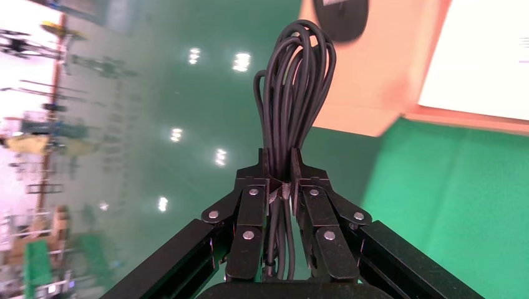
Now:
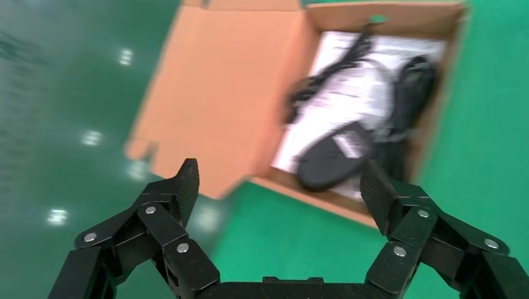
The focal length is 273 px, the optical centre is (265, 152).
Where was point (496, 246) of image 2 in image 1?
on the gripper
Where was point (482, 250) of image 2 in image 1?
on the gripper
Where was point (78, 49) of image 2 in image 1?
[202, 41]
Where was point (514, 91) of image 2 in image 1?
out of view
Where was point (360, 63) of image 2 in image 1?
out of view
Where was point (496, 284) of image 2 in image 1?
on the gripper
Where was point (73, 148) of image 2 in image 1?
[218, 121]
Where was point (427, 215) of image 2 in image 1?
on the gripper
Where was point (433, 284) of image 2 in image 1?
out of view
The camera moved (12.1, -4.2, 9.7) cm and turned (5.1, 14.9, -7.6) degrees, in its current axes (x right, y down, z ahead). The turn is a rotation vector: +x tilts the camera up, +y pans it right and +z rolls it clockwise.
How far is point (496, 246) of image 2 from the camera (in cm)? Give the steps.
Same point in image 1: it moves with the camera, so can't triangulate
Estimated depth ≈ 9.2 cm
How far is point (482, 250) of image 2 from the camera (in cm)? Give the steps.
Same point in image 1: it moves with the camera, so can't triangulate
Estimated depth ≈ 9.1 cm
